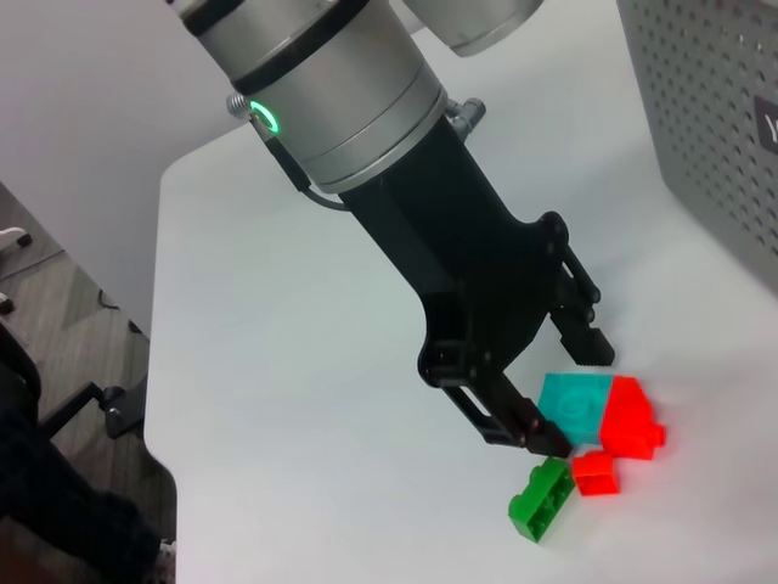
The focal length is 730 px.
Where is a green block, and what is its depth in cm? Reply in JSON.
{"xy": [533, 510], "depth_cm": 28.7}
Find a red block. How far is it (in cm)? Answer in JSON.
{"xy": [596, 477], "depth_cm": 28.9}
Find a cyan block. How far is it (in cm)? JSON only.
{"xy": [574, 398], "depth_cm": 32.1}
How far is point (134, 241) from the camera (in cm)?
80.2
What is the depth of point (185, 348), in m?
0.50
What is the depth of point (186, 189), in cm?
68.0
